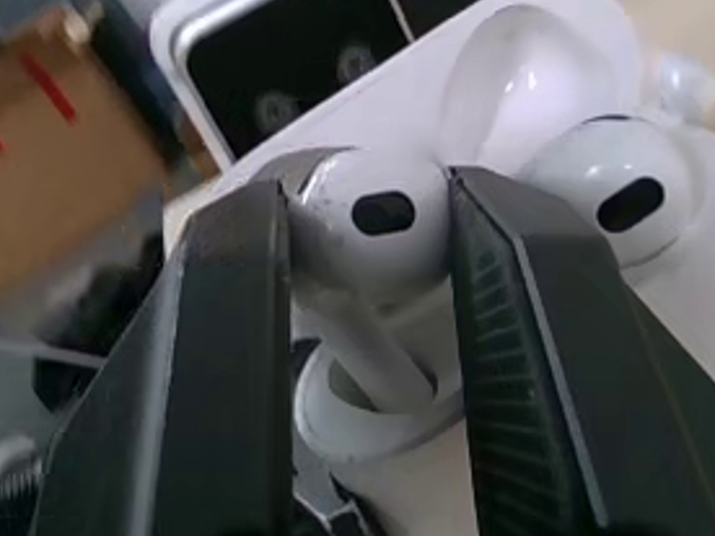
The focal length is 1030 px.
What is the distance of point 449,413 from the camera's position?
0.11 metres

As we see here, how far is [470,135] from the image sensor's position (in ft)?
0.47

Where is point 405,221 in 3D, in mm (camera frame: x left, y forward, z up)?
(-5, 96, 5)

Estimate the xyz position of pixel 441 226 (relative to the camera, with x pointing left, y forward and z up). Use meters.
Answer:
(-0.008, 0.097, 0.004)

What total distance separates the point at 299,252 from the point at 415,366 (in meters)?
0.02

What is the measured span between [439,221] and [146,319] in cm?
3.3

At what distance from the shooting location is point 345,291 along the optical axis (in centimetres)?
9.8

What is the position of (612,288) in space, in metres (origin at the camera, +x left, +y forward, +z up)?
(-0.018, 0.074, -0.001)

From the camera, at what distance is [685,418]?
6.7cm

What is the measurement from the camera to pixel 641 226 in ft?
0.35

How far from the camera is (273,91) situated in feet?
0.64

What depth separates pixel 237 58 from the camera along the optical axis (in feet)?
0.63

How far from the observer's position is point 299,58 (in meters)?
0.19

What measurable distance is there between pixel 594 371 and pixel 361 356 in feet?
0.14

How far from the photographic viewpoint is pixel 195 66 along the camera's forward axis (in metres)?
0.19

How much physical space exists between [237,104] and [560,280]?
0.13 meters
